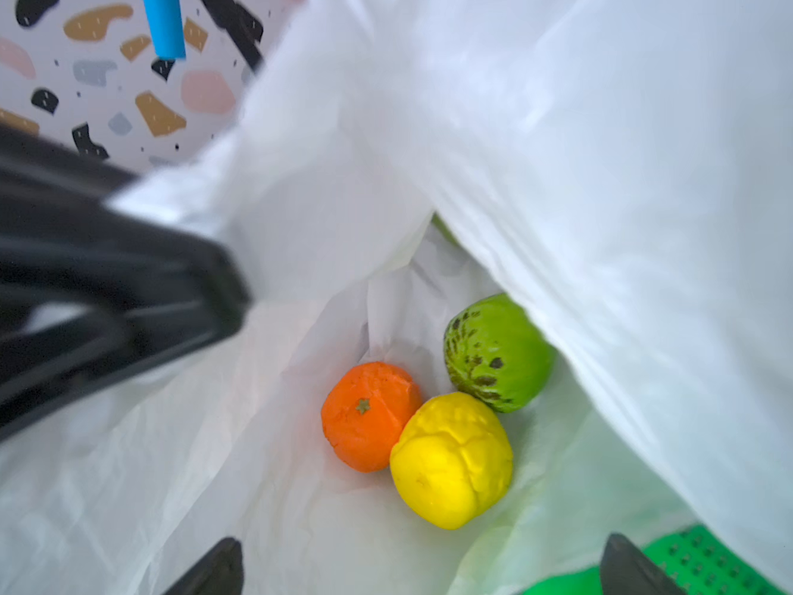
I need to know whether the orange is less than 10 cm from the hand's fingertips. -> Nope
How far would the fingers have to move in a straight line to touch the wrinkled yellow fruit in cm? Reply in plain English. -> From the end effector fingertips to the wrinkled yellow fruit it is 12.6 cm.
